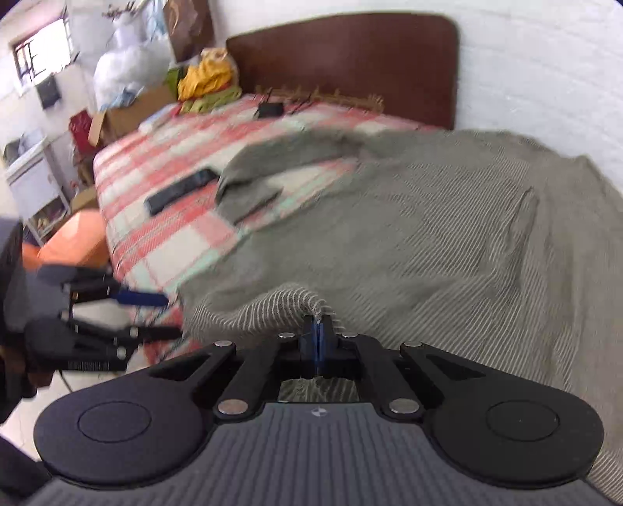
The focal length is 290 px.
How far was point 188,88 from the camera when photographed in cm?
82.1

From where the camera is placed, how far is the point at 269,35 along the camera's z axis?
0.69 m

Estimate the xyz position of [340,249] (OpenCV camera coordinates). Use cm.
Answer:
(2.2, -0.4, 29.6)

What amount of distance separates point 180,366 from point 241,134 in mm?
653

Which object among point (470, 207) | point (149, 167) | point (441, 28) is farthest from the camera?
point (149, 167)

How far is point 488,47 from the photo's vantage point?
361 millimetres

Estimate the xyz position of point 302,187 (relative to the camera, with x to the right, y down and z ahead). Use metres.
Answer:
(-0.023, -0.093, 0.412)

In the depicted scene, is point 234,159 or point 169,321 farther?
point 234,159

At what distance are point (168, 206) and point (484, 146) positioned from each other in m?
0.53

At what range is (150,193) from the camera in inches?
19.35

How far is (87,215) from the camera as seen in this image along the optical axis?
844 mm

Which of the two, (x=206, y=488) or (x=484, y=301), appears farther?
(x=484, y=301)

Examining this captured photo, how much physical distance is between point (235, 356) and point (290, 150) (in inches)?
16.19

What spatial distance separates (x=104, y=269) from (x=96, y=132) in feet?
4.22

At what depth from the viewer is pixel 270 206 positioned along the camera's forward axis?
38.6 centimetres

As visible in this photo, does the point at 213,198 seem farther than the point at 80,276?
Yes

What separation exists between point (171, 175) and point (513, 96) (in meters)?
0.68

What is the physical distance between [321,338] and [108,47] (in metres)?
2.28

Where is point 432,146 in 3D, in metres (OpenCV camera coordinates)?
(0.180, -0.169, 0.419)

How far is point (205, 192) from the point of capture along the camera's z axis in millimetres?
449

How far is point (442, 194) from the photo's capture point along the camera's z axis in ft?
1.11

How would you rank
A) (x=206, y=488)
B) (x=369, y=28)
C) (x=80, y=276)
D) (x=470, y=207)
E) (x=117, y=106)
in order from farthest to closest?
1. (x=117, y=106)
2. (x=369, y=28)
3. (x=470, y=207)
4. (x=80, y=276)
5. (x=206, y=488)

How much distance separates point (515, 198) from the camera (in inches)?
12.04
